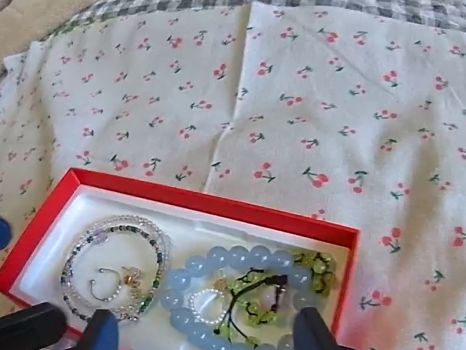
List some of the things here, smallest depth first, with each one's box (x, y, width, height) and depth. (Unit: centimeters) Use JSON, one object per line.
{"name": "earring", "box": [188, 288, 40, 37], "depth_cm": 17.3}
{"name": "earring", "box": [122, 267, 20, 35], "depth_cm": 19.1}

